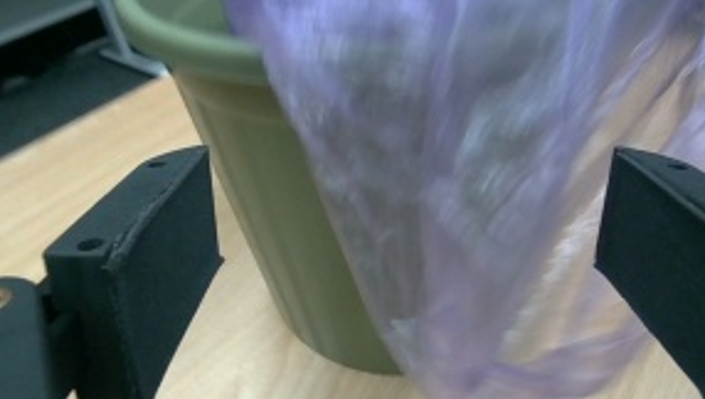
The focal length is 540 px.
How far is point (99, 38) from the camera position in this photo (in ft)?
7.236

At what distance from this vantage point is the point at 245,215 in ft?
0.788

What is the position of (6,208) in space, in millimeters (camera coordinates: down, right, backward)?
(7, -276, -432)

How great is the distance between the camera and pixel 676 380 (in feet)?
0.890

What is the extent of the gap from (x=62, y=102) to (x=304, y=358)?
6.334ft

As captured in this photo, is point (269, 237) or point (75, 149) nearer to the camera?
point (269, 237)

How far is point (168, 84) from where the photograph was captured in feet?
1.858

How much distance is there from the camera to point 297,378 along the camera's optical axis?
0.293 meters

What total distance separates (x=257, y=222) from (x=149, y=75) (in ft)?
6.412

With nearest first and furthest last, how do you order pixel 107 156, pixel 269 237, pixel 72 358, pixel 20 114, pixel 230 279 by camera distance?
pixel 72 358
pixel 269 237
pixel 230 279
pixel 107 156
pixel 20 114

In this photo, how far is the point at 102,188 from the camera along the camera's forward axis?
0.441m

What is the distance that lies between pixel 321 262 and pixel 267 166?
2.14 inches

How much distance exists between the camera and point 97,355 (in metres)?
0.069

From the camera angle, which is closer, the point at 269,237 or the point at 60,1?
the point at 269,237

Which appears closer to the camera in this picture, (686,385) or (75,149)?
(686,385)

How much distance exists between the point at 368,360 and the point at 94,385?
8.79 inches

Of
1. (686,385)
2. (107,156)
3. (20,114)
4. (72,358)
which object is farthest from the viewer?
(20,114)

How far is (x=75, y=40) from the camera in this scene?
2.146 m

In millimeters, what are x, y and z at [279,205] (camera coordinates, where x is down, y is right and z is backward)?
(2, -29, -215)

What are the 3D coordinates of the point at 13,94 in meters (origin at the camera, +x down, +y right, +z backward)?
(-0.386, -1.246, -1.969)

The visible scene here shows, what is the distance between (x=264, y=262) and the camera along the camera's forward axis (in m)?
0.269

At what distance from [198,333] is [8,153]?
1.697 meters
